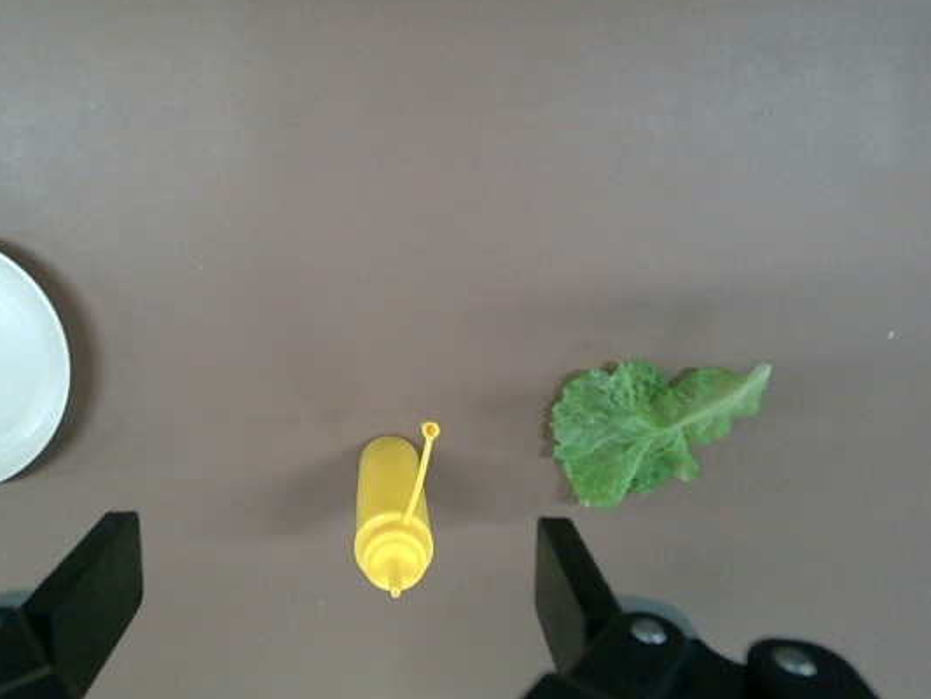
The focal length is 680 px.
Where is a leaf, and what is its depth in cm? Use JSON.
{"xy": [626, 423], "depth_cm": 52.7}
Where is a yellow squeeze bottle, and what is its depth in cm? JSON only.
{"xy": [393, 544], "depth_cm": 39.8}
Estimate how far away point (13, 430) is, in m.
0.52
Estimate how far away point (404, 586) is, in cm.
39.1
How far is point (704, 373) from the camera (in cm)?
53.5
